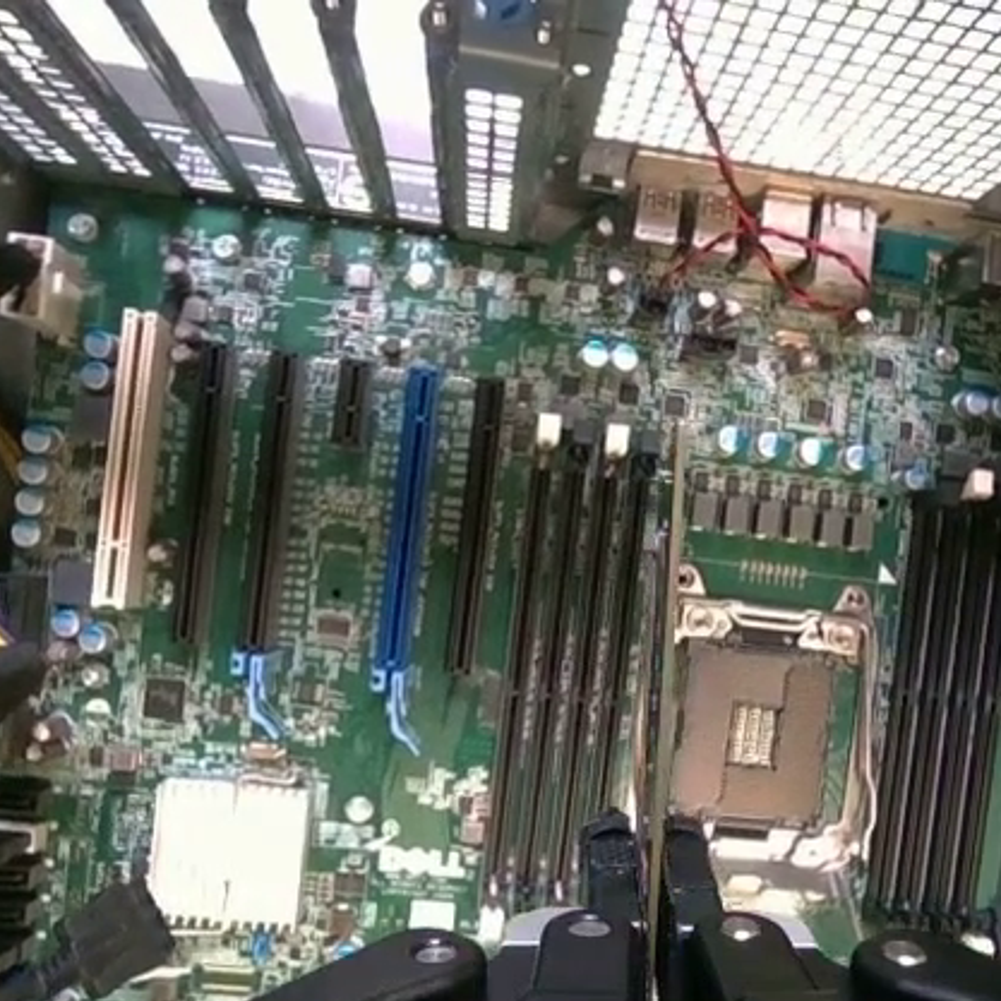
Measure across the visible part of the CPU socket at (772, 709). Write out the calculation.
True size ~ 8.9 cm
Edges: (767, 888), (775, 605)
Size in the image = sqrt((775 - 767)**2 + (888 - 605)**2) = 283 px
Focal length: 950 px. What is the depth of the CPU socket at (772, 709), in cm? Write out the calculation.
Depth = focal length * true size / size in the image = 950 * 8.9 / 283 = 29.9 cm
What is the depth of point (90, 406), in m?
0.28
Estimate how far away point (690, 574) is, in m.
0.30
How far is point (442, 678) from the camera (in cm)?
29.3
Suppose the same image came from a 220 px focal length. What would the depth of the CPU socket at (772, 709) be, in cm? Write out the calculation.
Depth = focal length * true size / size in the image = 220 * 8.9 / 283 = 6.9 cm
